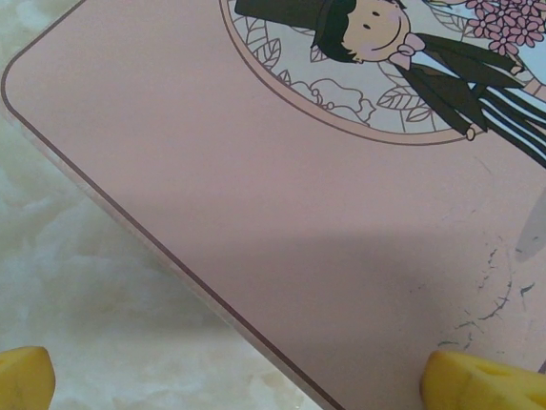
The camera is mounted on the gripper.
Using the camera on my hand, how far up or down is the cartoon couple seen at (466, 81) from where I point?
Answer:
6.4 centimetres up
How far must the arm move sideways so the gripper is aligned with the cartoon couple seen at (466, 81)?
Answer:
6.7 centimetres right
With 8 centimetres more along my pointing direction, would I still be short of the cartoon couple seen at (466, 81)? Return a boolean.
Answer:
false
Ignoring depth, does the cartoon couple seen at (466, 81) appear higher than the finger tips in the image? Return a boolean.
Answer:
true
